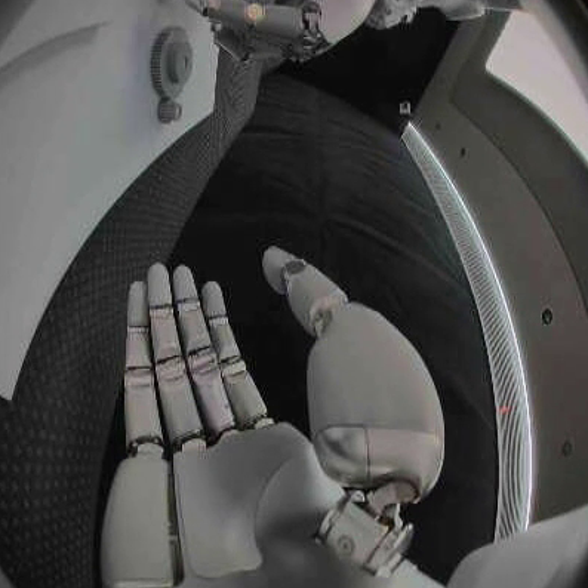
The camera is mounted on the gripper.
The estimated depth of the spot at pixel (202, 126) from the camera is 10.3 in.
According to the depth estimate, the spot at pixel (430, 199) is 66.6 in from the camera.
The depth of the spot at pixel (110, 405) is 5.9 in.
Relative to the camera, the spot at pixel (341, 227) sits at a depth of 39.3 in.
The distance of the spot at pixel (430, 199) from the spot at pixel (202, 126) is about 85.4 in.
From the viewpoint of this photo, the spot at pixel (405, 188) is 60.5 in away.
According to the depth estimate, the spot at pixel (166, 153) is 7.5 in from the camera.
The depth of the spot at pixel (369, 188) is 50.8 in.
